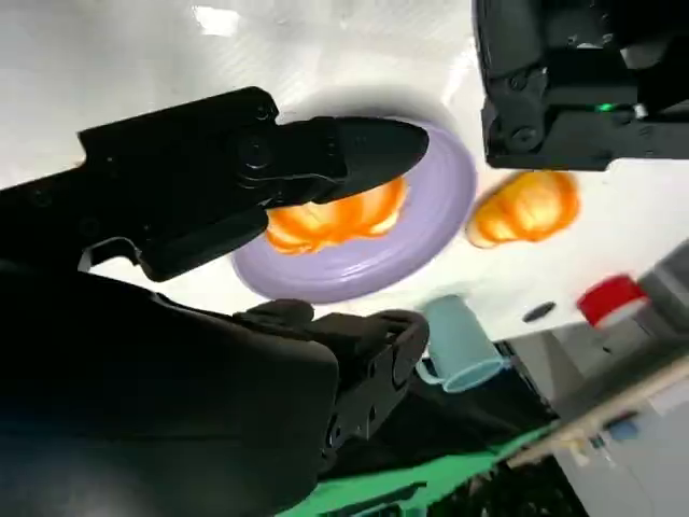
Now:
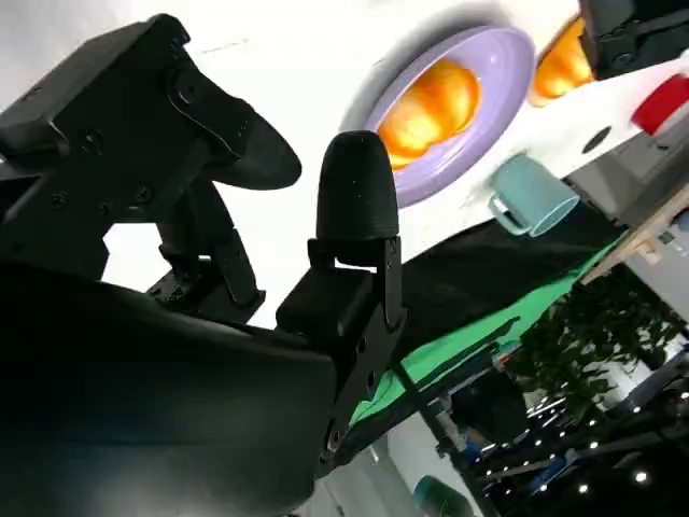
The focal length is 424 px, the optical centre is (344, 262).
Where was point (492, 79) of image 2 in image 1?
[429, 194]
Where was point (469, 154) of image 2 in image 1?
[391, 271]
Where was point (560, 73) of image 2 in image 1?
[502, 216]
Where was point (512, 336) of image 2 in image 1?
[418, 503]
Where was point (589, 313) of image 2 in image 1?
[511, 501]
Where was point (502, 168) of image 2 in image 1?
[430, 305]
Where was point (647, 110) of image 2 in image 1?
[592, 300]
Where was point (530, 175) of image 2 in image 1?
[458, 321]
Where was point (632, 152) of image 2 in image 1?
[576, 342]
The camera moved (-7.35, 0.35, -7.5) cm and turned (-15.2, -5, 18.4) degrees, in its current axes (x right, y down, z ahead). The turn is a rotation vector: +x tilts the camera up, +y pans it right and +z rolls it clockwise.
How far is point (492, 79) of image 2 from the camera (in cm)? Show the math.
Same point in image 1: (429, 194)
Lens distortion: small
Corrected for the turn = (429, 194) rotated by (15.2, 5, -18.4) degrees = (429, 36)
Disparity in x = 429 - 492 = -63 px
Pixels from centre = 429 - 344 = 85 px
Depth = (focal length * move right - pixels from centre * move ahead) / disparity = (424 * (-7.35) - 85 * (-7.5)) / (-63) = (-3116.4 - (-637.5)) / (-63) = -2478.9 / (-63) = 39.3 cm
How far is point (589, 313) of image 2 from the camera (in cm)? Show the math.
Same point in image 1: (511, 501)
Lens distortion: small
Corrected for the turn = (511, 501) rotated by (15.2, 5, -18.4) degrees = (585, 313)
Disparity in x = 585 - 589 = -4 px, too small to triangulate
Depth by eye ≈ 357.6 cm
